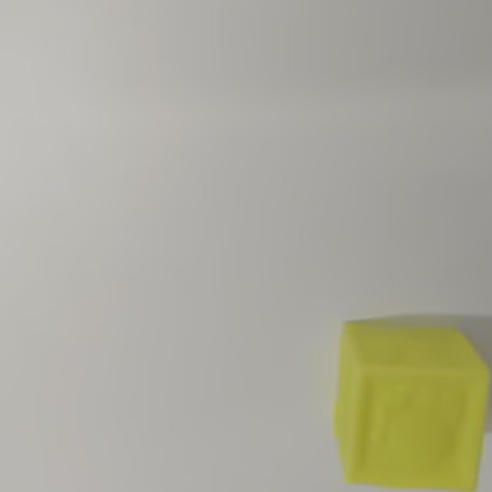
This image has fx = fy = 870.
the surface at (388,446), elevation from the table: 49 mm
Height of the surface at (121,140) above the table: 0 mm
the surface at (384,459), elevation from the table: 49 mm
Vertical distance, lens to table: 380 mm
